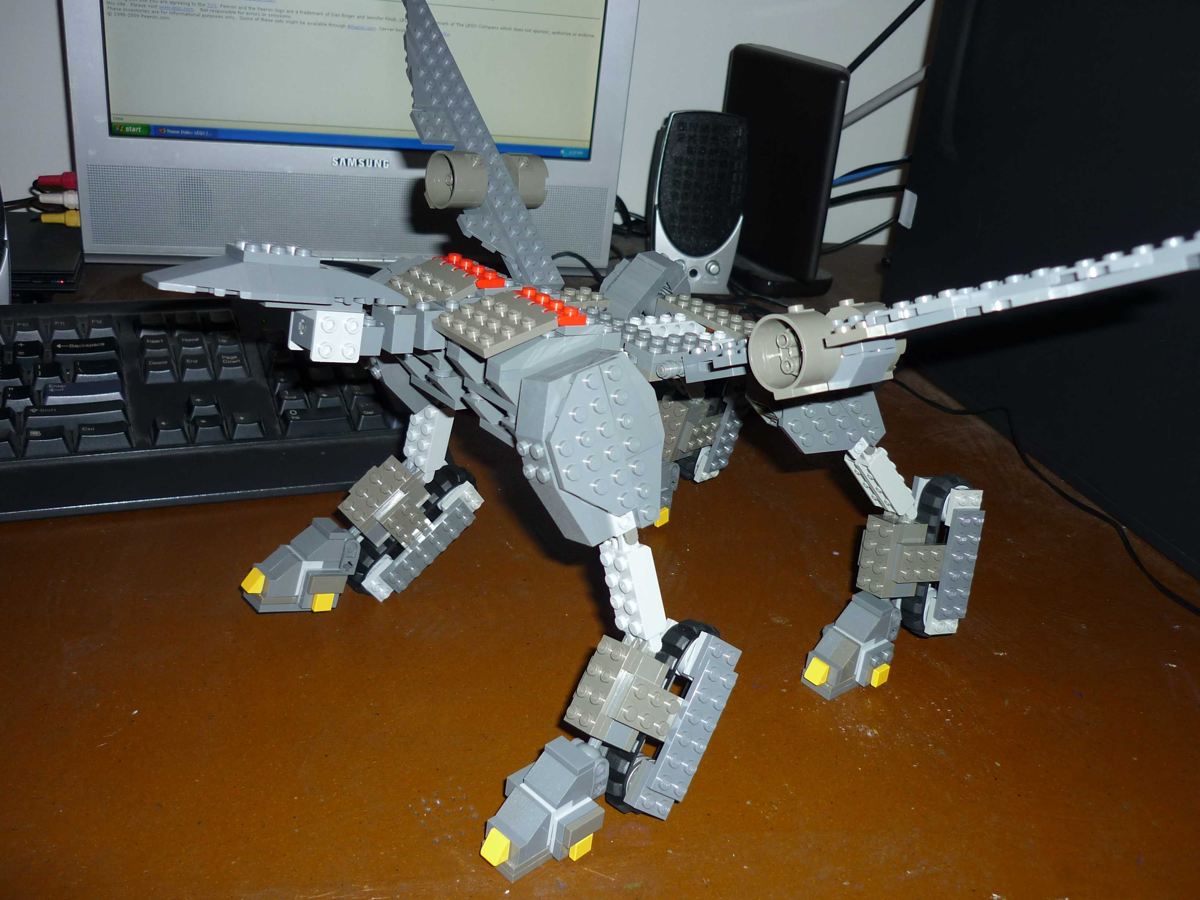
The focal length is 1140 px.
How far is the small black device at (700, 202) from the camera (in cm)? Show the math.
Opposite edges: (708, 111), (693, 293)
True span ≈ 16.2 cm
Apparent span = √((708 - 693)² + (293 - 111)²) = 183 px
Depth = focal length · true span / apparent span = 1140 · 16.2 / 183 = 100.9 cm
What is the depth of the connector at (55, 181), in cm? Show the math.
Opposite edges: (32, 184), (77, 181)
True span ≈ 3.5 cm
Apparent span = √((77 - 32)² + (184 - 181)²) = 45 px
Depth = focal length · true span / apparent span = 1140 · 3.5 / 45 = 88.7 cm
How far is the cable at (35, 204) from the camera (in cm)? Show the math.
Opposite edges: (4, 204), (63, 204)
True span ≈ 4.8 cm
Apparent span = 63 - 4 = 59 px
Depth = focal length · true span / apparent span = 1140 · 4.8 / 59 = 92.7 cm
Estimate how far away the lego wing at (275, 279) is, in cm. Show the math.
Opposite edges: (144, 274), (407, 302)
True span ≈ 7.9 cm
Apparent span = √((407 - 144)² + (302 - 274)²) = 264 px
Depth = focal length · true span / apparent span = 1140 · 7.9 / 264 = 34.1 cm
